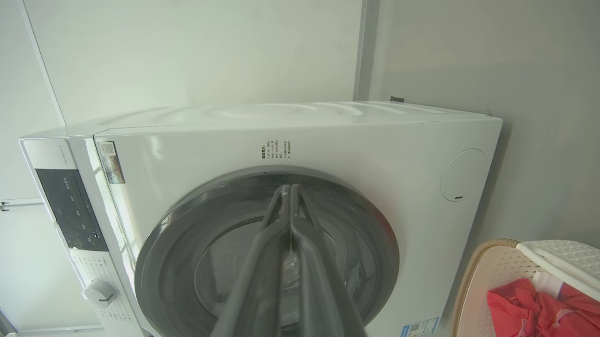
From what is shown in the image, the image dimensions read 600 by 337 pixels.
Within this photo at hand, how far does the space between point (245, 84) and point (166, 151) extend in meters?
0.60

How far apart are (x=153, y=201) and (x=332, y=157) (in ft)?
0.84

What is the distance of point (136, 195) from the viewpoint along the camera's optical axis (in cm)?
30.6

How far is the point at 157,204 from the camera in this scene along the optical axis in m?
0.31

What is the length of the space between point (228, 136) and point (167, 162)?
0.09m

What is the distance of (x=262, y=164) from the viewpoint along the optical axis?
0.31 meters

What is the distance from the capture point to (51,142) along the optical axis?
27.9 cm

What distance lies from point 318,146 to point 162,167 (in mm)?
207

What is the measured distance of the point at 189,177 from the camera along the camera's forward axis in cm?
30.5

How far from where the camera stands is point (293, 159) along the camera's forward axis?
31.6 centimetres

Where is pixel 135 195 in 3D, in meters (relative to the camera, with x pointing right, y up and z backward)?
(-0.221, -0.039, -0.306)

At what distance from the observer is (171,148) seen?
0.29 meters

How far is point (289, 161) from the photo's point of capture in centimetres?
31.6

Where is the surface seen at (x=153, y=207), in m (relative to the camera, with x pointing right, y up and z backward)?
(-0.200, -0.055, -0.314)

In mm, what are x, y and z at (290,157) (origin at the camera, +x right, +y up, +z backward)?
(-11, 13, -316)

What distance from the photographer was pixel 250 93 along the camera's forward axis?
83.7 centimetres
